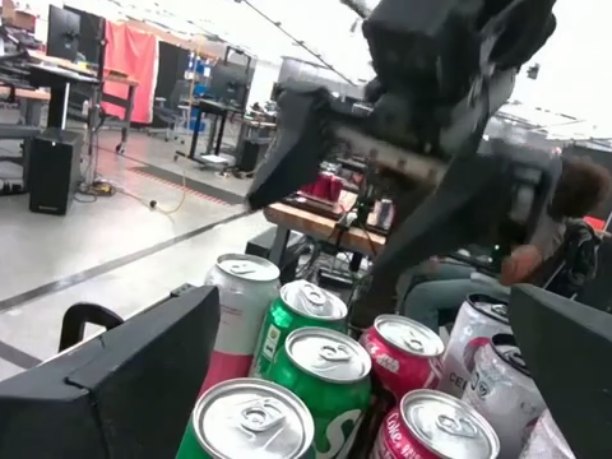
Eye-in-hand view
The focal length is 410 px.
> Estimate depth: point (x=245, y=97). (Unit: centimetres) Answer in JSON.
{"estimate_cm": 583.7}
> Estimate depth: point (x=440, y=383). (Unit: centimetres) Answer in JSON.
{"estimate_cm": 31.2}
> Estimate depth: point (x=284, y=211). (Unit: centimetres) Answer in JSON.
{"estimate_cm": 180.8}
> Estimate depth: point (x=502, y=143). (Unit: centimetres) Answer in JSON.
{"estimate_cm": 20.4}
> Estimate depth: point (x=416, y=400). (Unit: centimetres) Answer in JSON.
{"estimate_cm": 23.4}
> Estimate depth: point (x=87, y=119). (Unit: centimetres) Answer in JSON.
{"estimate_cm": 461.7}
